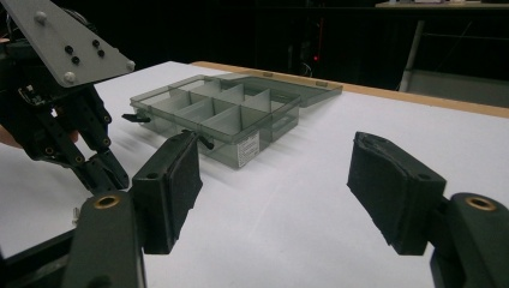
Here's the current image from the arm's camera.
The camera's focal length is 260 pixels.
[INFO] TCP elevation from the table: 10cm
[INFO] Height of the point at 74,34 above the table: 14cm
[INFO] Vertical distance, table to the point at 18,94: 11cm
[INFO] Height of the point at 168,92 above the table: 3cm
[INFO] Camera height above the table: 16cm
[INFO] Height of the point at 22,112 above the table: 10cm
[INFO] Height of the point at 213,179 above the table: 0cm
